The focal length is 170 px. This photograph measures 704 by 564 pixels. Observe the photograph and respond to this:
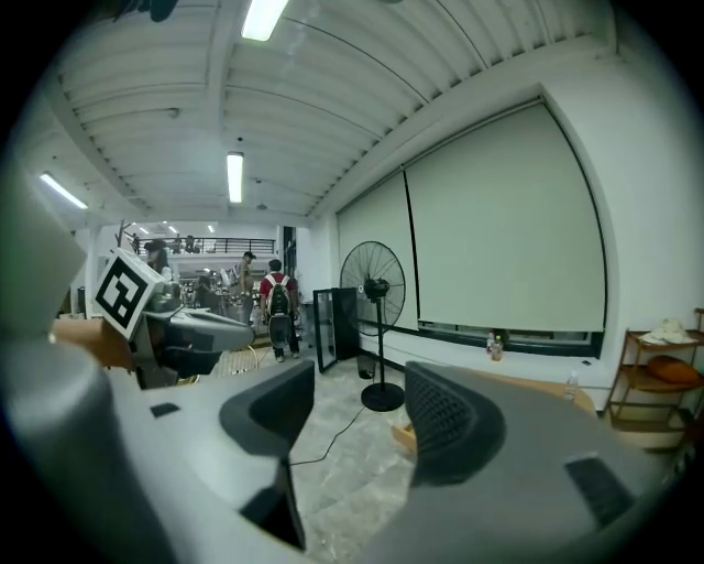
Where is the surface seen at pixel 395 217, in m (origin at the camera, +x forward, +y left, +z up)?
(2.090, -0.518, 0.843)

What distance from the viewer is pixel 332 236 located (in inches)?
127.95

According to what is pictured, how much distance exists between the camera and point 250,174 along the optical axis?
214.1 cm

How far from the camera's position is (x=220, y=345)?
171mm

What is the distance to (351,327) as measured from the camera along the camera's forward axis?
2.422m

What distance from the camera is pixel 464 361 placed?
1.219m

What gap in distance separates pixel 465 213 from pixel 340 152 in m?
1.870

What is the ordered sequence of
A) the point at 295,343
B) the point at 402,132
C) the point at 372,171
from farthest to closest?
the point at 295,343 → the point at 372,171 → the point at 402,132

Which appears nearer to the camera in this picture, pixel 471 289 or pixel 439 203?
pixel 471 289

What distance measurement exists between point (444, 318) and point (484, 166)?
155.8 cm

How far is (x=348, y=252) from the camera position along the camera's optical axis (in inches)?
119.37

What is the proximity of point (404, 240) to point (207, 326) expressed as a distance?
2067 mm

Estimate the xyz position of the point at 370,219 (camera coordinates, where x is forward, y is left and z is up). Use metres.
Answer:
(2.504, -0.217, 0.962)

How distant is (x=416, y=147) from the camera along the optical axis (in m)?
1.584

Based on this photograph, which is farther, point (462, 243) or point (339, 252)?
point (339, 252)

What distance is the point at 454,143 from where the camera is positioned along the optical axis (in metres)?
1.325

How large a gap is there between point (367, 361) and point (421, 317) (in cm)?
82.6

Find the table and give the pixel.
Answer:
(552,388)
